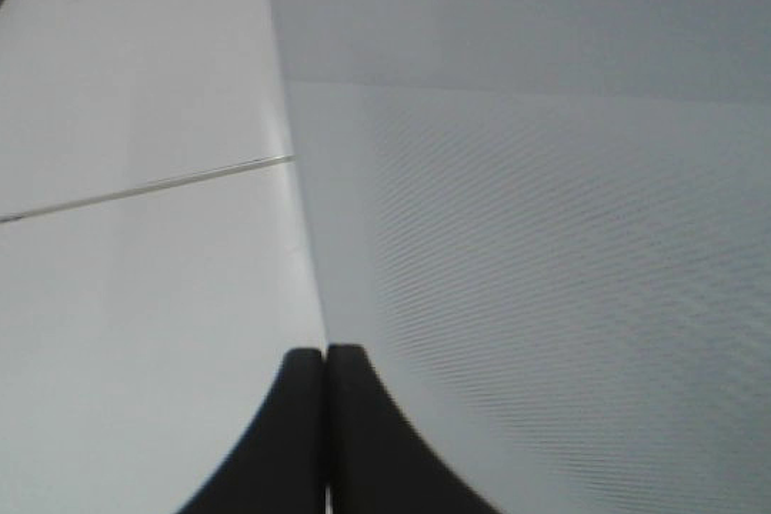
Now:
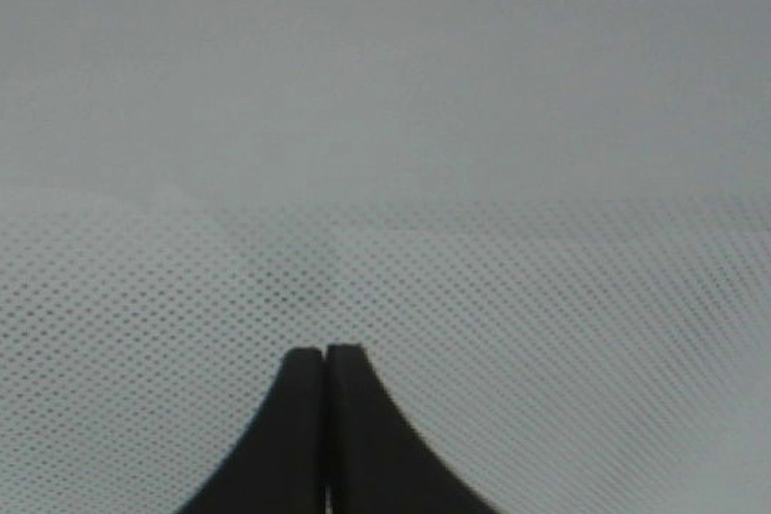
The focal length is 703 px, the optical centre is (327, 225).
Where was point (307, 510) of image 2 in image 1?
on the gripper
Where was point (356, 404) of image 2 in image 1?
on the gripper
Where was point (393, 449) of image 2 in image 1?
on the gripper
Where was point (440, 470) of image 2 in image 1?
on the gripper
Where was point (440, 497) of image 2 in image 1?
on the gripper
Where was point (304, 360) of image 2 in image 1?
on the gripper
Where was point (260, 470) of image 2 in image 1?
on the gripper
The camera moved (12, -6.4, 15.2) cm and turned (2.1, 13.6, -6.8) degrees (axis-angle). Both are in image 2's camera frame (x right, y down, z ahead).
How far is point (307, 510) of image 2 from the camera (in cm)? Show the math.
Same point in image 1: it moves with the camera, so can't triangulate
Depth ≈ 7.3 cm
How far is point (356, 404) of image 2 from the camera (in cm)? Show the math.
Same point in image 1: it moves with the camera, so can't triangulate
Depth ≈ 9.6 cm
